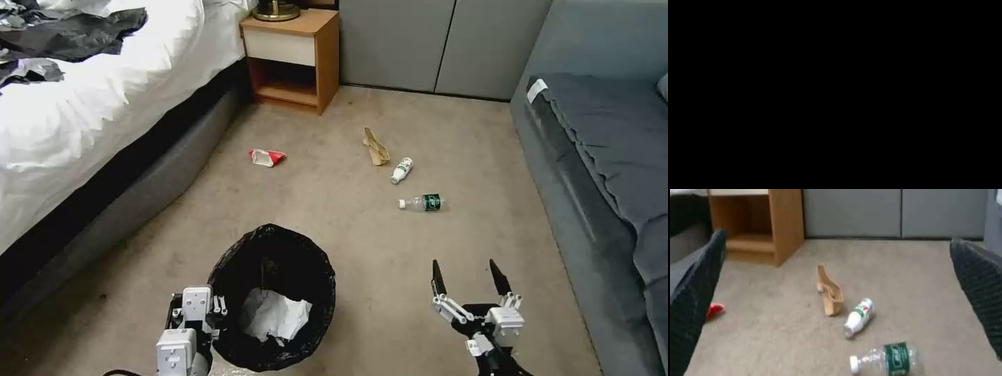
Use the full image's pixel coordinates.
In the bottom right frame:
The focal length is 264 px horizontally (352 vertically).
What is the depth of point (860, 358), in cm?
63.8
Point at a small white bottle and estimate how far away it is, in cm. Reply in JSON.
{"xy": [859, 317], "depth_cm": 77.7}
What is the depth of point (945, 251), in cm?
124.0
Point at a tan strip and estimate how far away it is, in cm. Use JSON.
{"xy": [831, 299], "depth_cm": 90.0}
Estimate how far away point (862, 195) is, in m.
1.430
